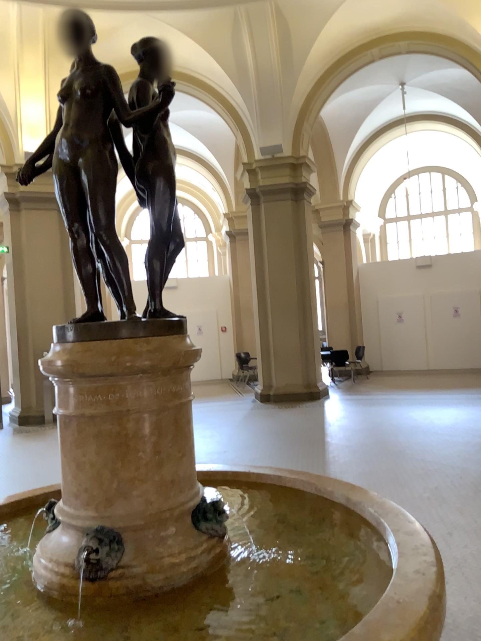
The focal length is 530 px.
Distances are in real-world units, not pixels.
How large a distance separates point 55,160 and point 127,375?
0.72 m

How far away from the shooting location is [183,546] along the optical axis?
163 cm

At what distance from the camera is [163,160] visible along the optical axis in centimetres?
177

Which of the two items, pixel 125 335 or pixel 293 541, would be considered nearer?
pixel 125 335

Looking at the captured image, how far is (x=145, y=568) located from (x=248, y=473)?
1.06 metres

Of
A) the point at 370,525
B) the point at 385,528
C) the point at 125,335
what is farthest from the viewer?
the point at 370,525

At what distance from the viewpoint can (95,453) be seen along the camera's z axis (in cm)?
162

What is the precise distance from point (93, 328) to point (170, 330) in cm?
24

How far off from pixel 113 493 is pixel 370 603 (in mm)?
817

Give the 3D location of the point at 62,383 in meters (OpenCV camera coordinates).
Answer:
(-0.55, 0.20, 1.65)

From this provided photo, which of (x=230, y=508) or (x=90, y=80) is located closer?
(x=90, y=80)

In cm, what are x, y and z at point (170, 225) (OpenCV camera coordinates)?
(-24, -32, 183)

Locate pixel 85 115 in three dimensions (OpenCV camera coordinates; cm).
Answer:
(-48, -63, 164)

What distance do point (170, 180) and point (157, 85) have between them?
298 millimetres

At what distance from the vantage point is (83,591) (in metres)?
1.51

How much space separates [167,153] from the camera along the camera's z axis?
178 centimetres

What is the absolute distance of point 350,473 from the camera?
15.0ft

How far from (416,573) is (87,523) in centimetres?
96

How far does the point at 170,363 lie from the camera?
1687mm

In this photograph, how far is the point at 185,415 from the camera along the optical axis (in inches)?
69.8

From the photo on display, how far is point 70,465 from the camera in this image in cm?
165

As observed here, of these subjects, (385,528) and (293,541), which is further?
(293,541)

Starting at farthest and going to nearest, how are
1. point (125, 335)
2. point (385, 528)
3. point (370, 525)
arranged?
point (370, 525) → point (385, 528) → point (125, 335)
